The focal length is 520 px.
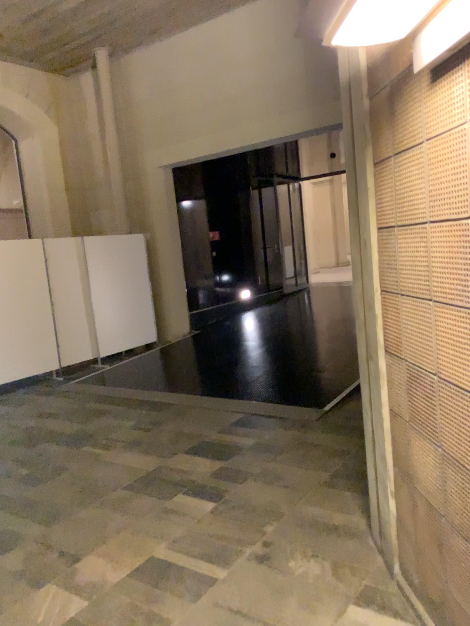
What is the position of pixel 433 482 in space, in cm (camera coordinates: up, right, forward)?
(-60, 69, 181)

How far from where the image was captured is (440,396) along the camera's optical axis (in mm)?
1687

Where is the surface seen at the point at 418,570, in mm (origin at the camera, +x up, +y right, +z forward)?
(-1020, 720, 2043)

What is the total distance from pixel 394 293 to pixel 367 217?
0.38 m

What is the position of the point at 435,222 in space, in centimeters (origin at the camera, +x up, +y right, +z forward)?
(27, 62, 160)

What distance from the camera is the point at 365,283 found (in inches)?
89.0

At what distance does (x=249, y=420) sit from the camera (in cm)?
467

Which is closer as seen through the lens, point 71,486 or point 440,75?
point 440,75

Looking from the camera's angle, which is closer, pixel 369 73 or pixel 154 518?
pixel 369 73

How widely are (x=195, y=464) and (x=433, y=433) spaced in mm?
2358

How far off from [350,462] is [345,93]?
8.02 feet

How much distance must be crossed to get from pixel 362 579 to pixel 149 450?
2249 millimetres

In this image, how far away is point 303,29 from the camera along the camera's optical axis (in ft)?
4.84

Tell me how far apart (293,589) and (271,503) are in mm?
796

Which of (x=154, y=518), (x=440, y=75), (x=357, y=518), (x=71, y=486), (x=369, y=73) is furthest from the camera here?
(x=71, y=486)

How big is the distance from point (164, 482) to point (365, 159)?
8.26ft

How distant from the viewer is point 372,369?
2293 mm

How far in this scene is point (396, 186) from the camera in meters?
1.85

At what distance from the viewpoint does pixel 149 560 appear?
266 cm

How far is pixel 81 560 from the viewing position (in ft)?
8.92

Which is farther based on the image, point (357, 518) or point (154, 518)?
point (154, 518)

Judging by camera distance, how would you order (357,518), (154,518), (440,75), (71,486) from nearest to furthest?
1. (440,75)
2. (357,518)
3. (154,518)
4. (71,486)

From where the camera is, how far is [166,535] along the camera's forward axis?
2.88m
